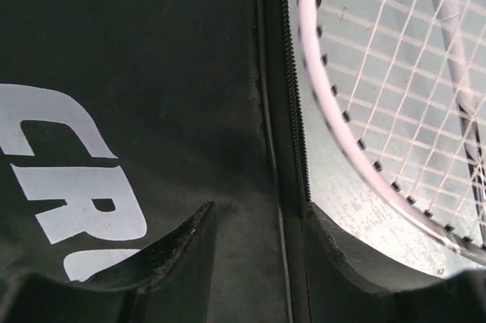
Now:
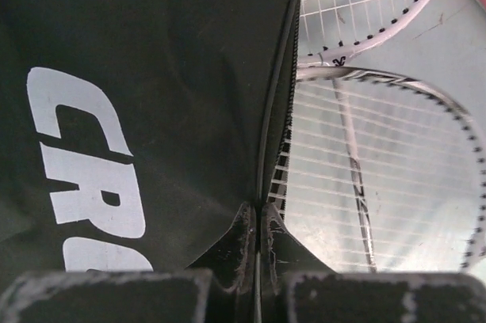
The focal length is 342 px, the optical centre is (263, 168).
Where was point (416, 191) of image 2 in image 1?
out of view
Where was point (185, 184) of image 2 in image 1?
[198, 174]
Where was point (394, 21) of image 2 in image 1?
out of view
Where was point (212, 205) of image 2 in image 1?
[237, 198]
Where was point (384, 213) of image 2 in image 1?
out of view
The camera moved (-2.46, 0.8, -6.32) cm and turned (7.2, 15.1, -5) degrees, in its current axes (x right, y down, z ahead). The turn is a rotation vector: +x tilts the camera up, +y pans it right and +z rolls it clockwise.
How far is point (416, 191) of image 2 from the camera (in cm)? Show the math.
Match in image 1: out of view, so can't triangulate
Depth ≈ 28.3 cm
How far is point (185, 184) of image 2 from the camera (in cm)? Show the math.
Match in image 1: (198, 174)
Lens distortion: small
Corrected for the turn = (198, 174) rotated by (-7.2, -15.1, 5) degrees = (94, 210)
Disparity in x = 94 - 185 = -91 px
Pixels from centre = 94 - 263 = -169 px
Depth = (focal length × move right - pixels from centre × move ahead) / disparity = (342 × (-2.46) - (-169) × (-6.32)) / (-91) = (-841.32 - 1068.08) / (-91) = -1909.4 / (-91) = 21.0 cm
